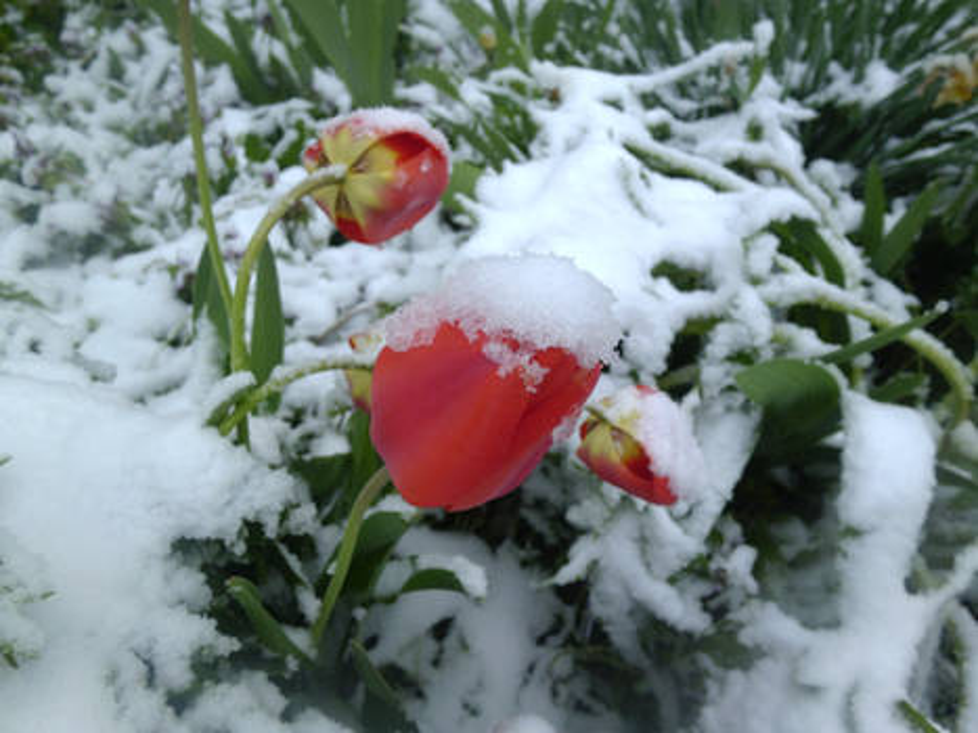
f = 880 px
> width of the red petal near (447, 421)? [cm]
4.2
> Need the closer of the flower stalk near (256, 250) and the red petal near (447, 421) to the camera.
red petal
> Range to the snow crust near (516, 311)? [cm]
21.8
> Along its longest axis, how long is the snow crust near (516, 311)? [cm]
5.6
